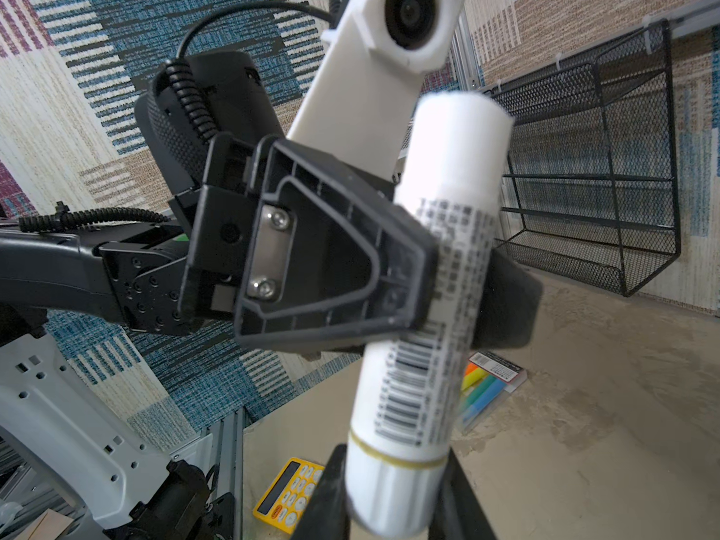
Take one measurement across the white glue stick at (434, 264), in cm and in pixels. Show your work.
Actual size ≈ 8.8 cm
Edges: (382, 536), (468, 93)
Size in the image = sqrt((468 - 382)^2 + (536 - 93)^2) = 451 px
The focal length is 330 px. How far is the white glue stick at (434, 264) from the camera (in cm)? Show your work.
Distance = focal length * actual size / size in the image = 330 * 8.8 / 451 = 6.4 cm
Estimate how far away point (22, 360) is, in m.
0.297
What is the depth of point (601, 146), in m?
0.551
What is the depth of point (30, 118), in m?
0.489
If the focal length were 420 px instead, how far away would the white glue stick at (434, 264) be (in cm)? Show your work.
Distance = focal length * actual size / size in the image = 420 * 8.8 / 451 = 8.2 cm
